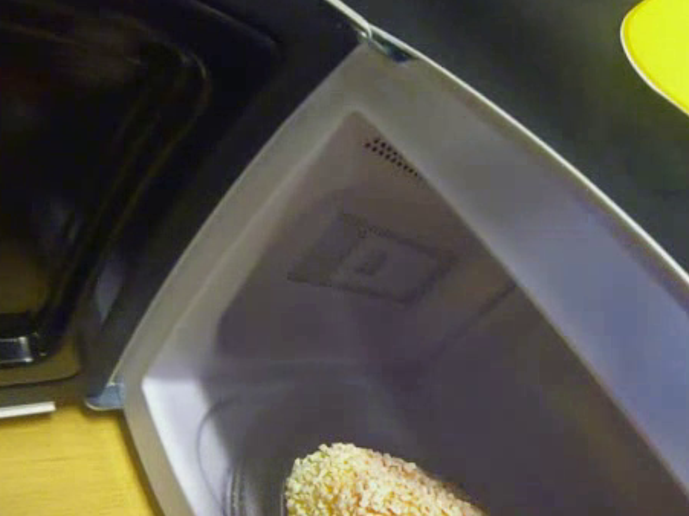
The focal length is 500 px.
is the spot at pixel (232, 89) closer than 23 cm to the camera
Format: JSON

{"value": true}

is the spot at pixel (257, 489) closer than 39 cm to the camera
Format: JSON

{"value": true}

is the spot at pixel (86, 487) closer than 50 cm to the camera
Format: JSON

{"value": true}

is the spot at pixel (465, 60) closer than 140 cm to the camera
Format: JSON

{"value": true}

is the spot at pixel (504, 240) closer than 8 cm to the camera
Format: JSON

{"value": false}

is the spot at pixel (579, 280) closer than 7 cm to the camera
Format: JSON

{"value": false}

